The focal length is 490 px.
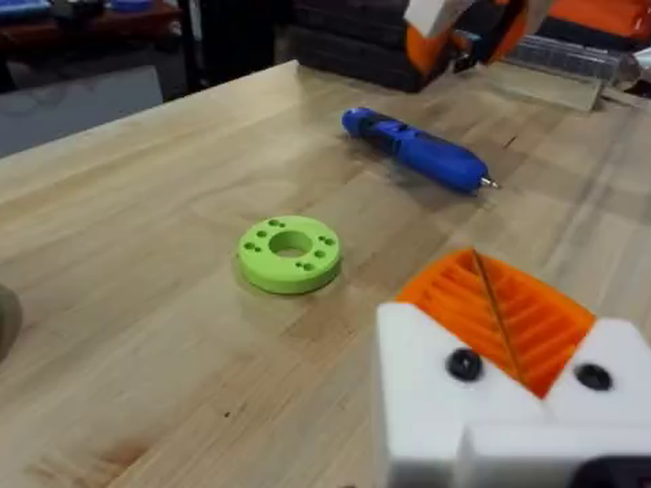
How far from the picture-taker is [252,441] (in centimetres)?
30.6

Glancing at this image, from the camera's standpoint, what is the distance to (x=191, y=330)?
0.377 metres

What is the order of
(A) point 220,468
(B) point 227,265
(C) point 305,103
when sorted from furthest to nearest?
(C) point 305,103
(B) point 227,265
(A) point 220,468

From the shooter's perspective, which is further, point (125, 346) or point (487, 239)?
point (487, 239)

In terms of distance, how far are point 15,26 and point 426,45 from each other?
4.093ft

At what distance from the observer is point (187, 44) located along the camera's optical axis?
2443 millimetres

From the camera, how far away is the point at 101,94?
4.925 ft

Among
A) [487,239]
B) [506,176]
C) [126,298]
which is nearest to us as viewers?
[126,298]

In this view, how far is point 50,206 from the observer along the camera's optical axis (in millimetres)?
499

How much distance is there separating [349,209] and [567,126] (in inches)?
16.26

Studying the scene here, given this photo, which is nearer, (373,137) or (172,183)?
(172,183)

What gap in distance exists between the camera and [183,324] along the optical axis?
381 mm

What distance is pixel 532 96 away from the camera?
79.9 centimetres

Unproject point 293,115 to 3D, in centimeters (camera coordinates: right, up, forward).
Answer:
(-4.4, 17.9, 69.7)

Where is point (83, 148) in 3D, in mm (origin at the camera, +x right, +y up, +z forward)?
(-281, 111, 594)

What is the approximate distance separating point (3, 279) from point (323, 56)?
23.34 inches

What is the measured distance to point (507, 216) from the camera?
1.696 ft

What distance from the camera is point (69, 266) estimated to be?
1.407 ft

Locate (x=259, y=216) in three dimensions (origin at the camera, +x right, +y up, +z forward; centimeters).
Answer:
(-6.5, 2.8, 49.8)

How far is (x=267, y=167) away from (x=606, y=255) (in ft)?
1.224

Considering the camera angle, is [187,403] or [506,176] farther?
[506,176]

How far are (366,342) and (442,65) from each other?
2.085 feet

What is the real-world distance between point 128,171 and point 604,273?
0.501 meters
